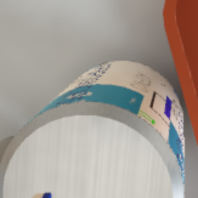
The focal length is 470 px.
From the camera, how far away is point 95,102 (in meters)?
0.18

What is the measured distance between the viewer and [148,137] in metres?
0.18

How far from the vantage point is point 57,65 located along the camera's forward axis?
0.962 ft

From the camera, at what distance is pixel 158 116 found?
200 mm

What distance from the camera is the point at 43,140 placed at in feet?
0.61
